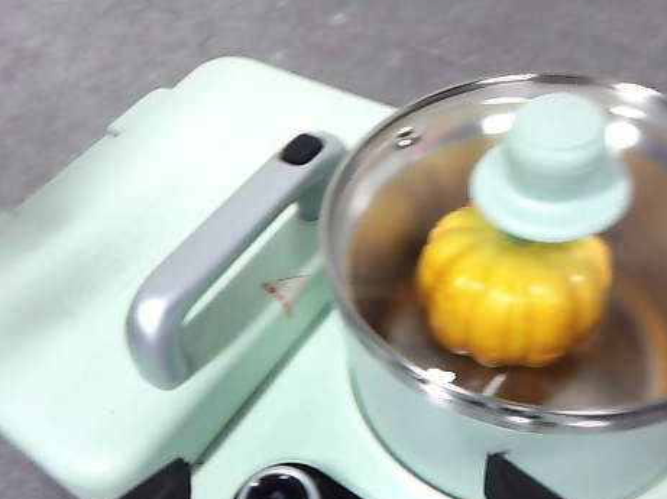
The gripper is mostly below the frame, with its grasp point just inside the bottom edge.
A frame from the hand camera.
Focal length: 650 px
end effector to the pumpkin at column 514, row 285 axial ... 14.8 centimeters
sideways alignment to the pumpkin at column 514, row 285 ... 7.3 centimeters to the right
